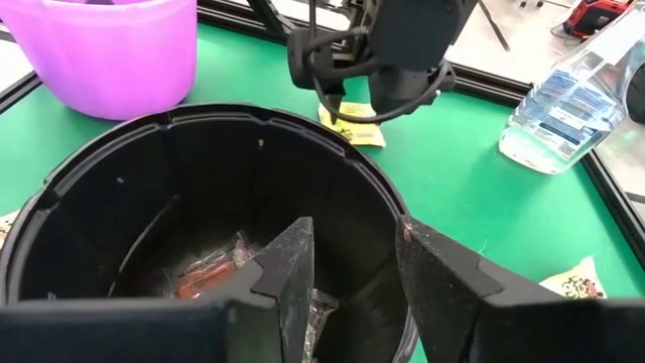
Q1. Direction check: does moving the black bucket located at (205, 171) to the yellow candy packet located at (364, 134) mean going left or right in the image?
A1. right

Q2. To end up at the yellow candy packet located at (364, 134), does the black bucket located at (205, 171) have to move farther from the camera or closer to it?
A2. farther

